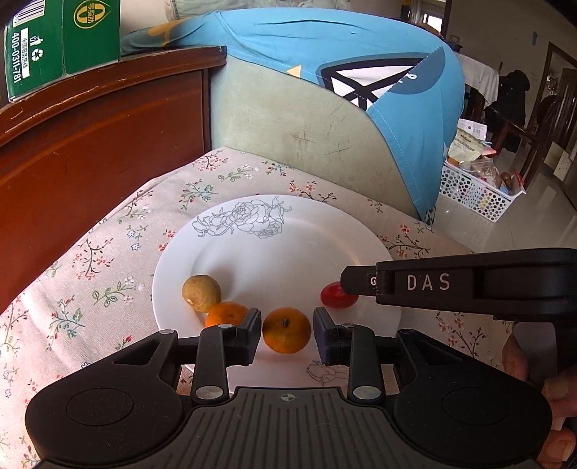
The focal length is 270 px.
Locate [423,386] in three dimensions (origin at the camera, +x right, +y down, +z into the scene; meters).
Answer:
(0.036, 0.036, 0.058)

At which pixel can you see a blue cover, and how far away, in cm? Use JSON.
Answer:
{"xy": [325, 72], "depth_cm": 24.3}

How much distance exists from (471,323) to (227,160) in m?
0.347

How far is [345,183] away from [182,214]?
0.636 ft

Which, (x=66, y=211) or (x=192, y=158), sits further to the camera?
(x=192, y=158)

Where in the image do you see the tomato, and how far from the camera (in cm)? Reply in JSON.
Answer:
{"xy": [338, 295], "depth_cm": 19.2}

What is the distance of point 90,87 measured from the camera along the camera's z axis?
0.529 feet

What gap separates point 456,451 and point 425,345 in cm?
5.0

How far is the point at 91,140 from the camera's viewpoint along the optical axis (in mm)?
204

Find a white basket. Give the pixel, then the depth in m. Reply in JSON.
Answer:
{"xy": [476, 190], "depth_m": 0.916}

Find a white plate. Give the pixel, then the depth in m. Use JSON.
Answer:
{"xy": [289, 259], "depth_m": 0.236}

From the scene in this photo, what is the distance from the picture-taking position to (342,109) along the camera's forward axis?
26.3 cm

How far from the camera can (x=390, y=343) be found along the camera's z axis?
0.092 m

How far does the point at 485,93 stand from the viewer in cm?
143.9

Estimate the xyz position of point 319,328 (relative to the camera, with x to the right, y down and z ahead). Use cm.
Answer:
(1.4, 3.6, 12.1)

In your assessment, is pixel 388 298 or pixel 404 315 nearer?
pixel 388 298

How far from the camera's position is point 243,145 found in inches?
14.27

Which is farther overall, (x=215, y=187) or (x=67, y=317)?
(x=215, y=187)

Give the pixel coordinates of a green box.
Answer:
(60, 40)

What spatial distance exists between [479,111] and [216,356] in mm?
2605

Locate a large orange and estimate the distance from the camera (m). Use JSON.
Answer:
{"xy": [287, 334], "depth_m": 0.153}

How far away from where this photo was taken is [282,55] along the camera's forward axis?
25.2 centimetres

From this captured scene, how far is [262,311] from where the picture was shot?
0.200 m
